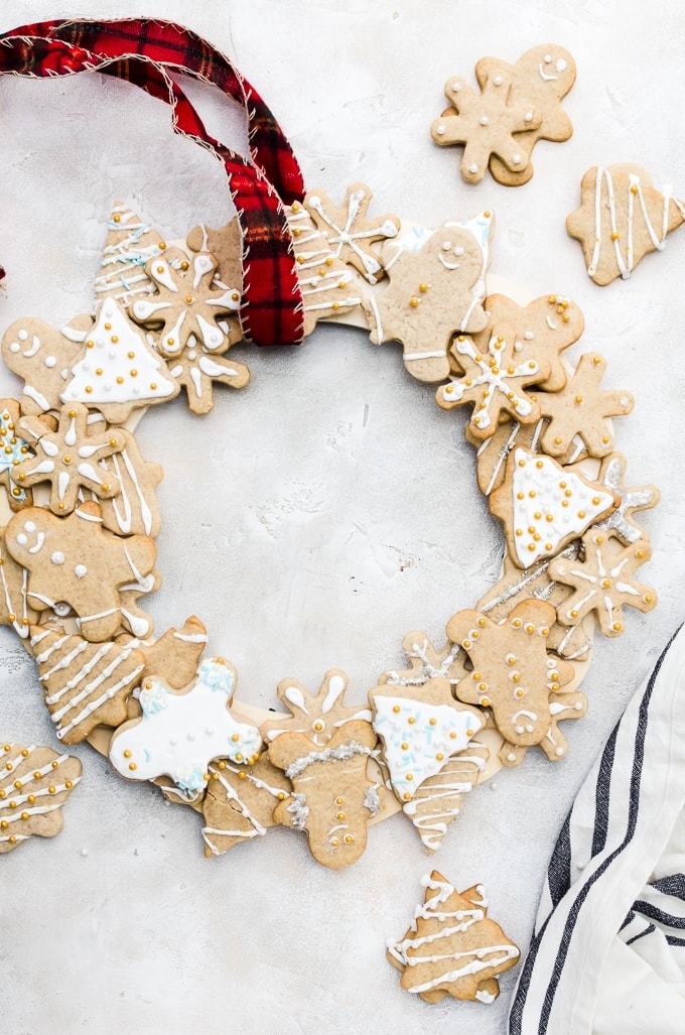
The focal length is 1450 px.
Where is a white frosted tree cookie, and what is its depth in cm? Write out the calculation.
Location: (452, 946)
Endpoints: (435, 870), (462, 999)
Span in pixels = sqrt((462 - 435)**2 + (999 - 870)**2) = 132 px
Real span ~ 6.9 cm
Depth = focal length * real span / span in pixels = 1450 * 6.9 / 132 = 75.8 cm
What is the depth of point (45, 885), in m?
0.769
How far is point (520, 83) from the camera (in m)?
0.775
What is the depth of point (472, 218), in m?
0.761
